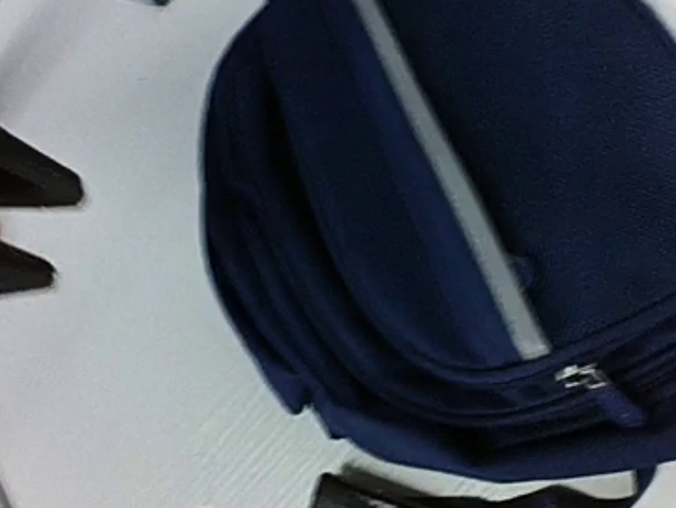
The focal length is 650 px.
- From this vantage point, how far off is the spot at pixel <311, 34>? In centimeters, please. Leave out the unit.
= 28.9
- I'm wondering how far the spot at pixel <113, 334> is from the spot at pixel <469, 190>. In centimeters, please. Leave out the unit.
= 31.9
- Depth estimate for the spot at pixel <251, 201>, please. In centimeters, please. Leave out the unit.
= 29.5
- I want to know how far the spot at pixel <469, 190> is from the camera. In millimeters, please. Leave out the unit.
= 238
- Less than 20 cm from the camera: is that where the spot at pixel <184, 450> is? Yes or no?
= No
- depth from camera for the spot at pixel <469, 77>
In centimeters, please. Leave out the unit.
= 25.1
